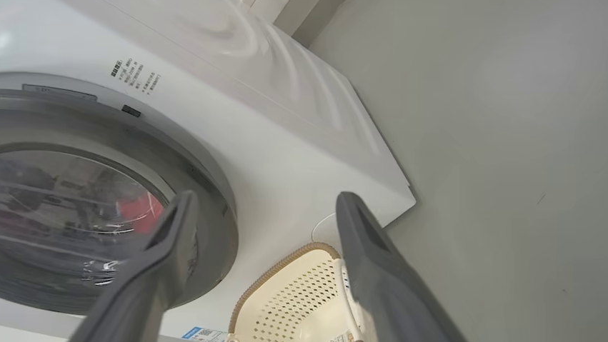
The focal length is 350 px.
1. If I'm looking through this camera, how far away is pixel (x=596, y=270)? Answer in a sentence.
I'd say 0.416 meters.
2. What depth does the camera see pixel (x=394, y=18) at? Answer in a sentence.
That's 0.923 meters.
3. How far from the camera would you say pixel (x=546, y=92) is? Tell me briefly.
About 0.542 meters.
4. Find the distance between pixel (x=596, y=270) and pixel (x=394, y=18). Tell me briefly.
Straight line: 0.716 meters.
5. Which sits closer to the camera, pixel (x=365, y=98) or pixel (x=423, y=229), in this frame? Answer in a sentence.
The nearer one is pixel (x=423, y=229).
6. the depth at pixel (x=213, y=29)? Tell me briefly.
0.519 meters from the camera.
